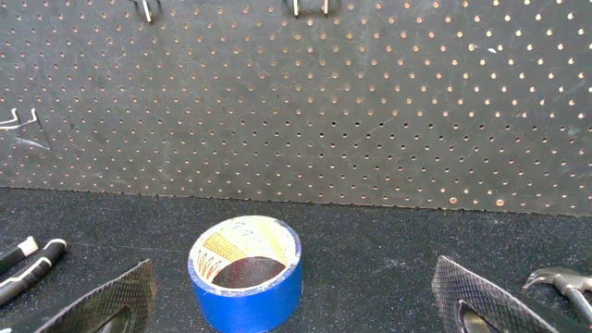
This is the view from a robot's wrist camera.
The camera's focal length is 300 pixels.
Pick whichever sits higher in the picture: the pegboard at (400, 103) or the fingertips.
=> The pegboard at (400, 103)
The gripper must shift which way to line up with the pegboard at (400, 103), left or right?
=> Right
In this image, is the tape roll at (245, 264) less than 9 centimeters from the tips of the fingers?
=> No
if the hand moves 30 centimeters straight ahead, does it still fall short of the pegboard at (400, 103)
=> No
